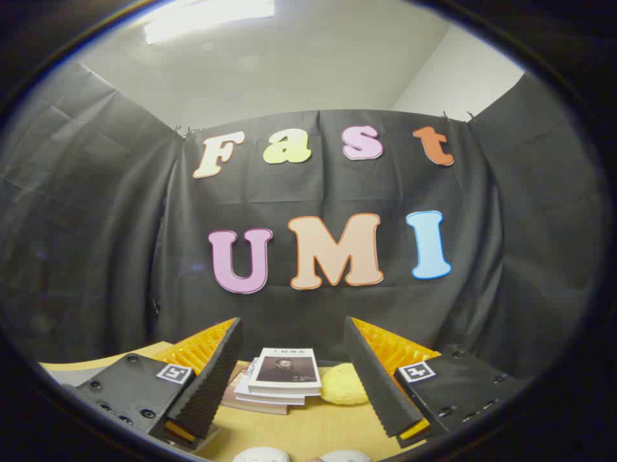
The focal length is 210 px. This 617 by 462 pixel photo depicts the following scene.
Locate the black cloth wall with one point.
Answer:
(76, 243)

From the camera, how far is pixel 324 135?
1039mm

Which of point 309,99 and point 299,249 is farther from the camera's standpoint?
point 309,99

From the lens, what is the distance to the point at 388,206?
2.845ft

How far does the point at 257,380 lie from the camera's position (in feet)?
1.19

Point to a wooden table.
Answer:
[307,426]

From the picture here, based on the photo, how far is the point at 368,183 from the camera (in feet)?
3.00

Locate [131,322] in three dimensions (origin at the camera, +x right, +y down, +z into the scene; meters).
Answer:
(-0.855, 0.500, 0.647)

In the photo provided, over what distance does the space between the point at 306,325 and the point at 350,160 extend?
0.88 metres

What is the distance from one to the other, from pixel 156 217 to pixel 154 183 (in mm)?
262

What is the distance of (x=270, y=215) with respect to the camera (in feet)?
3.09

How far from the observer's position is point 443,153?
87.1 centimetres

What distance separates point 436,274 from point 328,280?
449 millimetres

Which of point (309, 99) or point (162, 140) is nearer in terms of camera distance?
point (162, 140)

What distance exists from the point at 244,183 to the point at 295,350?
0.90m

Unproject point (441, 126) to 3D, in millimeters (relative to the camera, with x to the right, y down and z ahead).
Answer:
(802, -726, 926)

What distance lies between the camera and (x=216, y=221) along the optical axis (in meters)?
0.97

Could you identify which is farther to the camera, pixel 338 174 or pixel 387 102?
pixel 387 102

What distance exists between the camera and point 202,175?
108.5 cm
